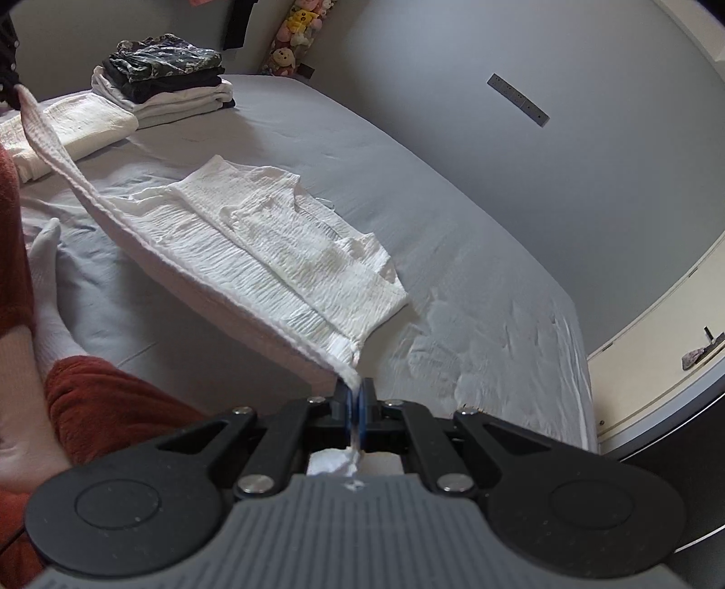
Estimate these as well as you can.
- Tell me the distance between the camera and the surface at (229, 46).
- about 1573mm
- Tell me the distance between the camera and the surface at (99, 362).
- about 251mm
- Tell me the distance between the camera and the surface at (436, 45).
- about 1633mm
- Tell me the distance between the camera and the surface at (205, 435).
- about 76mm
